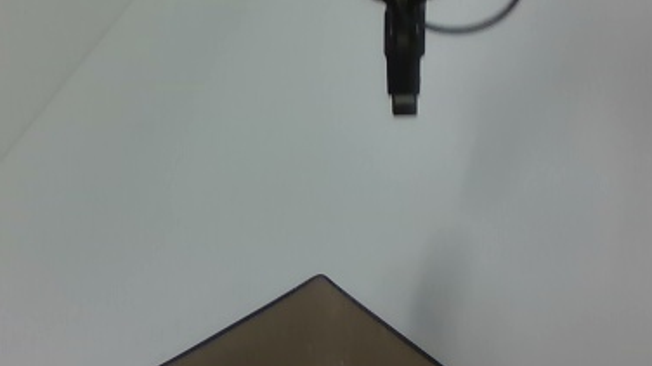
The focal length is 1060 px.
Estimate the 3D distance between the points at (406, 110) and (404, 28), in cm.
8.7
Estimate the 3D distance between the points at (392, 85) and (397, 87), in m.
0.006
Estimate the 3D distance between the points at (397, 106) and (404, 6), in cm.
9.8
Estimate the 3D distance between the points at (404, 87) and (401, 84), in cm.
0.5
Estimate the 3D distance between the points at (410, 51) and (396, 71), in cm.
2.3
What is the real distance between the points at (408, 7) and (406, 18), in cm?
1.1
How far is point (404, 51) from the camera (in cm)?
87.8
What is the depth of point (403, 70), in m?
0.89
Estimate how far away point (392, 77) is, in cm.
89.5
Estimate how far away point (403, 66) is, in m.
0.89
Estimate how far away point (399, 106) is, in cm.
93.8
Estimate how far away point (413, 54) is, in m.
0.88
